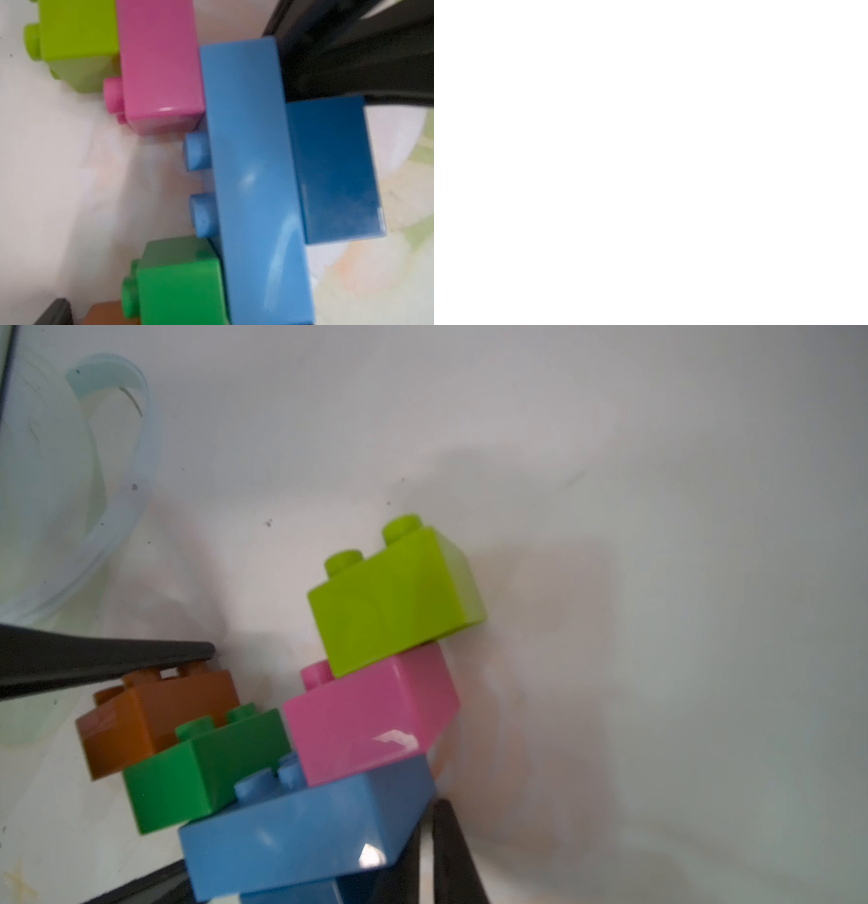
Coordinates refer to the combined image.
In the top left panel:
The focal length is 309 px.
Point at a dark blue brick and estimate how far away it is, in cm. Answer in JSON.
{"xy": [335, 171], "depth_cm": 7.5}
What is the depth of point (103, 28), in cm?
8.6
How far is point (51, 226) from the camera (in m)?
0.106
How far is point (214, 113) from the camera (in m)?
0.077
